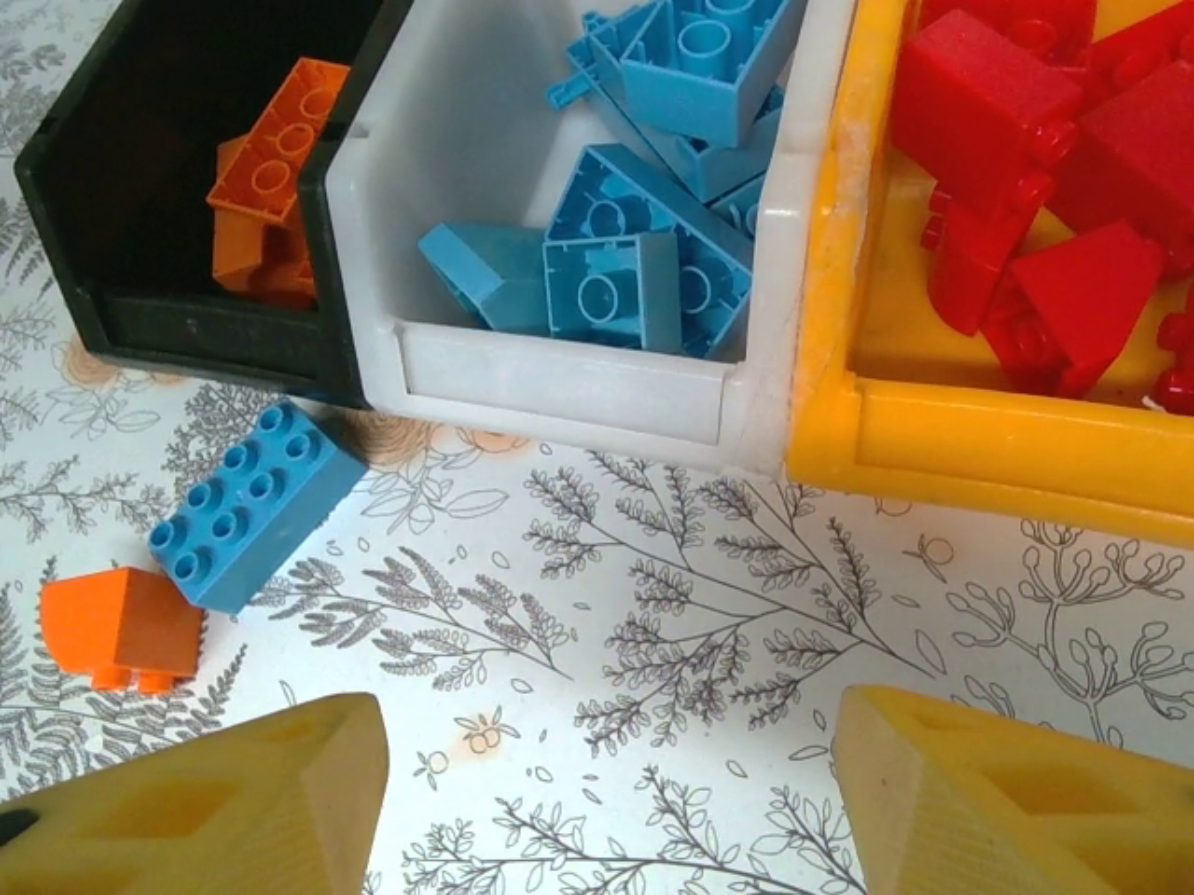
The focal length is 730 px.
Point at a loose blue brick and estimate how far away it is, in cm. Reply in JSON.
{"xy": [252, 502], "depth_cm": 22.5}
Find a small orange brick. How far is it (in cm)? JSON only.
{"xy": [120, 631], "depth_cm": 20.5}
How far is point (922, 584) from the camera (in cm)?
18.5
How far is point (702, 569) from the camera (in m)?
0.201
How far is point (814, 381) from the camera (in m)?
0.161
